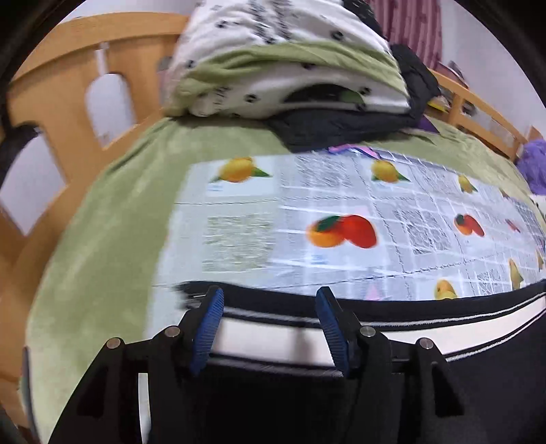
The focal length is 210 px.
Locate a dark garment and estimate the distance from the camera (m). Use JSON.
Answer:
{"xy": [341, 126], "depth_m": 0.368}

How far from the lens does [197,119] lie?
47.9 centimetres

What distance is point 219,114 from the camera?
45.5 centimetres

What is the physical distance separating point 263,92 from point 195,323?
0.43 metres

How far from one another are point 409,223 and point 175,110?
0.59 m

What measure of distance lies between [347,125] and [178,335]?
1.470 feet

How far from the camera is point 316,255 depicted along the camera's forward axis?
210 mm

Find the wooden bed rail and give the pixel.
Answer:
[68,102]

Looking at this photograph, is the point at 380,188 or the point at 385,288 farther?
the point at 380,188

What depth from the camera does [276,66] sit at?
31.3cm

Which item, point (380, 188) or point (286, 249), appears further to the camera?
point (380, 188)

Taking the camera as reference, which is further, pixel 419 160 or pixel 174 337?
pixel 419 160

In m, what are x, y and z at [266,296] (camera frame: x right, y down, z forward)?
(-0.003, 0.050, 0.174)

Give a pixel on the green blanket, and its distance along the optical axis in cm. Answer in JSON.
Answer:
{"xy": [102, 222], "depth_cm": 24.6}

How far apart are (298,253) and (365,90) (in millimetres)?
389

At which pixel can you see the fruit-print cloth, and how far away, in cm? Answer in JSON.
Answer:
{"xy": [341, 205], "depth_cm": 25.5}

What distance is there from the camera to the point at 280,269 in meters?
0.20

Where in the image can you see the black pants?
(500,375)

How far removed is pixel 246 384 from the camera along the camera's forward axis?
0.425ft

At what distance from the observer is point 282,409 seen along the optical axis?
117 mm

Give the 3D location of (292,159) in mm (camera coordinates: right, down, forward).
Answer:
(38, -125, 320)

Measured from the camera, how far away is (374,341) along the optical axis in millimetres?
68
